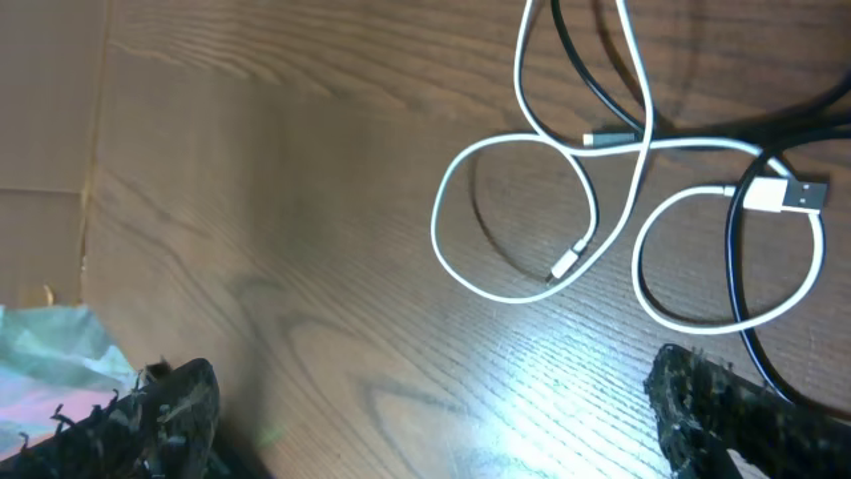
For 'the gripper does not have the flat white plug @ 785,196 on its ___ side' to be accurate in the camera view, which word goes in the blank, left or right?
Left.

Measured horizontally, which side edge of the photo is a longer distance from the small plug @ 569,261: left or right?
Left.

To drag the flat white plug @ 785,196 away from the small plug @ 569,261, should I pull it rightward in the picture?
Yes.

